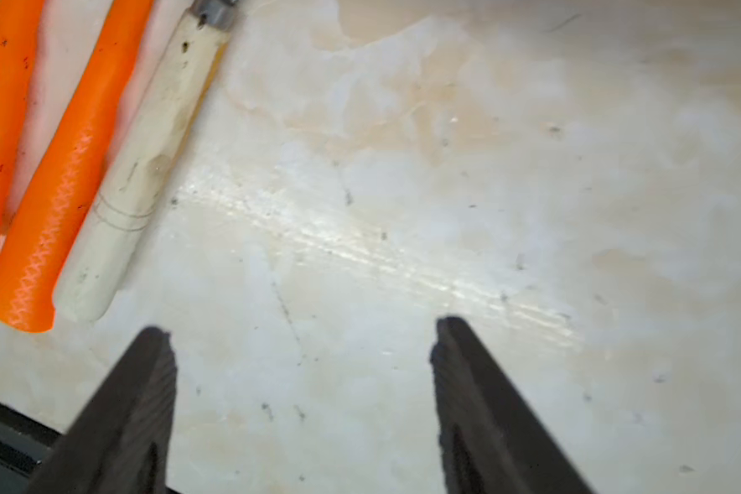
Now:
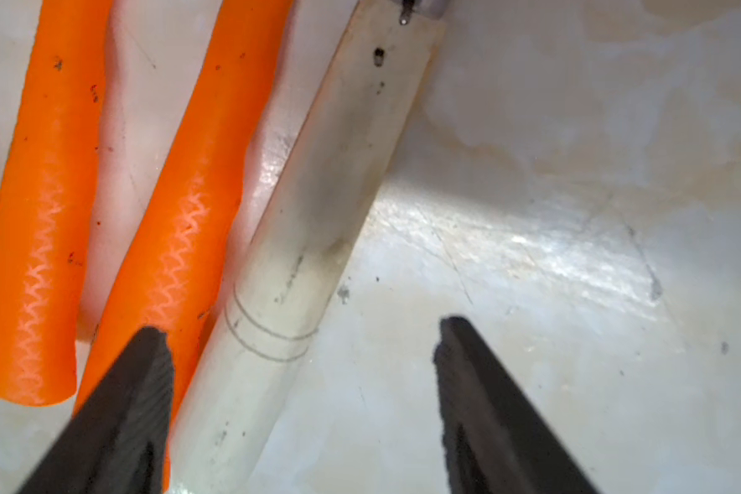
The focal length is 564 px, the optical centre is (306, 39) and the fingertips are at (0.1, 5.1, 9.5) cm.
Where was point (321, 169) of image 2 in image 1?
[152, 113]
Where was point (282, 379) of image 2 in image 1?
[124, 242]
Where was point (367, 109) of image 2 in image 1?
[177, 77]
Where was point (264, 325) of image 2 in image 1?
[113, 206]
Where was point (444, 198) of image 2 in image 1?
[234, 140]
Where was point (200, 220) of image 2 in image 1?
[85, 146]
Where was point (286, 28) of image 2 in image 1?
[144, 30]
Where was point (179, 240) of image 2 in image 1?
[71, 158]
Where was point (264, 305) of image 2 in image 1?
[113, 193]
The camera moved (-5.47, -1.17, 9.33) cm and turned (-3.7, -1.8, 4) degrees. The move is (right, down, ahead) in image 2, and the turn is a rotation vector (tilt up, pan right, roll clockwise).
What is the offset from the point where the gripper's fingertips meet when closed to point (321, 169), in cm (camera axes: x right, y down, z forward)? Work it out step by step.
In image 1: (152, 113)
Lens distortion: small
Without the rotation = (152, 113) rotated by (3.7, 1.8, -4) degrees = (176, 86)
Shift in x = 176 - 321 = -145 px
Pixels from centre = 176 - 306 = -130 px
Depth = (focal length * move right - pixels from centre * move ahead) / shift = (564 * (-5.47) - (-130) * 9.33) / (-145) = (-3085.08 - (-1212.9)) / (-145) = -1872.18 / (-145) = 12.9 cm
Right of the camera ~ 0.4 cm
Down from the camera ~ 2.8 cm
From the fingertips = (right, down, depth) - fingertips = (0.4, 2.8, 12.9) - (0.1, 5.1, 9.5) = (0.3, -2.3, 3.4) cm
Would the fingertips close on that exact spot? no
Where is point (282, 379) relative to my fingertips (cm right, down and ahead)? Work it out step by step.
In image 1: (124, 242)
Lens distortion: small
Without the rotation = (124, 242) rotated by (3.7, 1.8, -4) degrees = (160, 211)
Shift in y = 211 - 379 = -168 px
Pixels from centre = 211 - 39 = 172 px
Depth = (focal length * move down - pixels from centre * move ahead) / shift = (564 * (-1.17) - 172 * 9.33) / (-168) = (-659.88 - 1604.76) / (-168) = -2264.64 / (-168) = 13.5 cm
Right of the camera ~ -0.6 cm
Down from the camera ~ 7.6 cm
From the fingertips = (right, down, depth) - fingertips = (-0.6, 7.6, 13.5) - (0.1, 5.1, 9.5) = (-0.7, 2.5, 4.0) cm
Would the fingertips close on that exact spot? no
